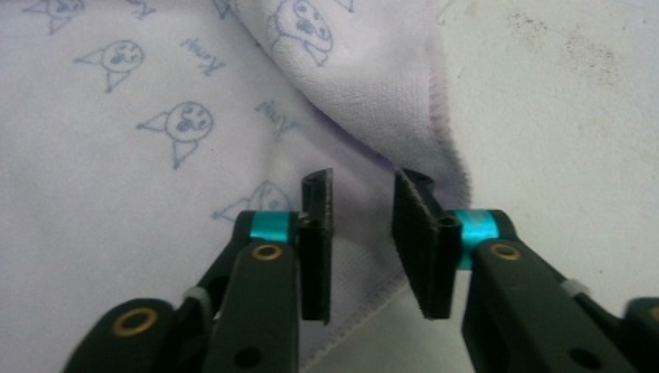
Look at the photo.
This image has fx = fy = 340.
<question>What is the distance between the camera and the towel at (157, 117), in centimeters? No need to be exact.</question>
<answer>approximately 12 centimeters</answer>
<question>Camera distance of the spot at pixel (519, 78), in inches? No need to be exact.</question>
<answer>approximately 5 inches</answer>
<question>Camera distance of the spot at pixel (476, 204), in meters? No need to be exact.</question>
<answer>approximately 0.11 meters</answer>
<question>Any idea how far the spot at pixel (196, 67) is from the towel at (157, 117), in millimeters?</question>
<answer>approximately 29 millimeters</answer>
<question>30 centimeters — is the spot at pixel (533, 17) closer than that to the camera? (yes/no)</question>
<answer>yes</answer>
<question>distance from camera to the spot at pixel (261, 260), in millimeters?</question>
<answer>approximately 65 millimeters</answer>
